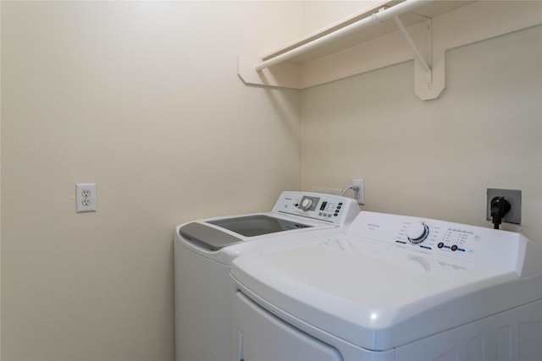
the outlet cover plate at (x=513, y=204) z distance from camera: 1.39 m
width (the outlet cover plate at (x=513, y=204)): 0.13 m
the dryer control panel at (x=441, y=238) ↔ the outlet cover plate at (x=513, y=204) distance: 0.29 m
